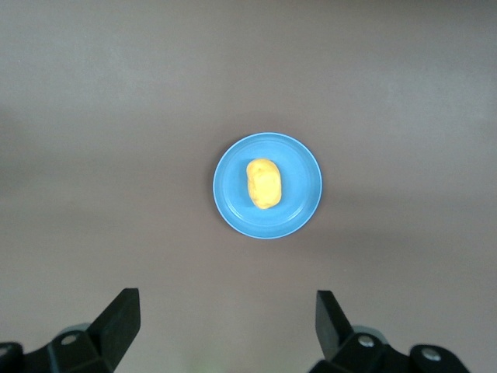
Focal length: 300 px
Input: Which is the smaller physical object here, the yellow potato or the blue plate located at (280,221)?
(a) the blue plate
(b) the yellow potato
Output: b
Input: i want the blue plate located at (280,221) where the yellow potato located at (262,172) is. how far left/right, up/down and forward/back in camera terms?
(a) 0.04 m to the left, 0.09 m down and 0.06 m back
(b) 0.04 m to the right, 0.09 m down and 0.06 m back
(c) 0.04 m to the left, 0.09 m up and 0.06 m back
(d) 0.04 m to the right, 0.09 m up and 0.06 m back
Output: c
